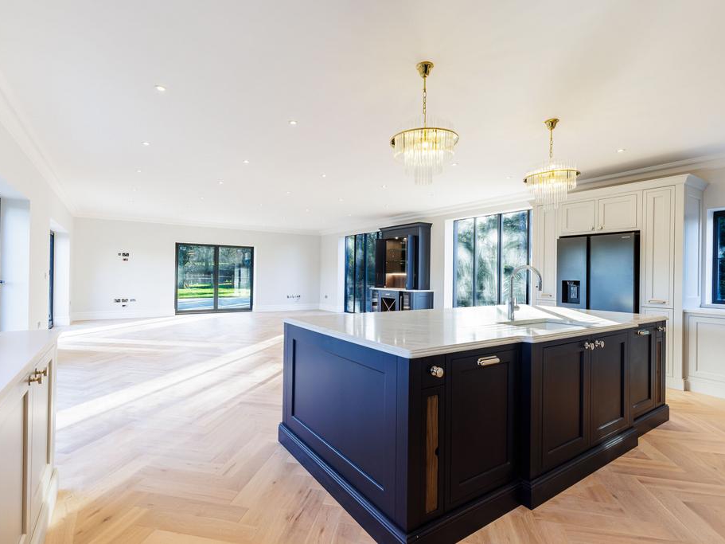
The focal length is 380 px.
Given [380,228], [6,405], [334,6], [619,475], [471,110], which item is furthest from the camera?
[380,228]

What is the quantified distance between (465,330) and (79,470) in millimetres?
2500

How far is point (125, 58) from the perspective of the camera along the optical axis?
2.44 m

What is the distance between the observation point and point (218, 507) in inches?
77.6

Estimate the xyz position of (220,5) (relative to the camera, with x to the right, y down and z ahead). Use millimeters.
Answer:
(-750, -1405, 1967)

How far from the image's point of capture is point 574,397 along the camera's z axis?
2291mm

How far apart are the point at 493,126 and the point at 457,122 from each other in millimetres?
364

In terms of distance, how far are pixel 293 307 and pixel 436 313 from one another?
9.34m

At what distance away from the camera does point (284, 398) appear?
2720 mm

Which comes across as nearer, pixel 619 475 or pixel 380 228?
pixel 619 475

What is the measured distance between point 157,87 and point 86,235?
8045 mm

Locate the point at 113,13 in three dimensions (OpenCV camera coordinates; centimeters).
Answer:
(-136, -141, 201)

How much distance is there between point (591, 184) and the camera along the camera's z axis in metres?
5.36

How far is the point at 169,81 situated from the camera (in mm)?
2741

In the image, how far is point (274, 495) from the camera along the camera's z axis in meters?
2.10

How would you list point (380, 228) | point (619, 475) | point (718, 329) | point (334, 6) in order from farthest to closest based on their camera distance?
point (380, 228), point (718, 329), point (619, 475), point (334, 6)

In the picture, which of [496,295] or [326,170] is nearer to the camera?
[326,170]

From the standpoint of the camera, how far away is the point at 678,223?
4.26 metres

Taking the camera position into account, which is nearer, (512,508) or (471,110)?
(512,508)

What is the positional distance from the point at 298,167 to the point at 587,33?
351 cm

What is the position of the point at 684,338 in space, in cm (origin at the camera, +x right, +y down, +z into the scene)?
(364, 76, 438)

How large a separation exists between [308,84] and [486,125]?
1723mm

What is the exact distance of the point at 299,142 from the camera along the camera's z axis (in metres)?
4.00
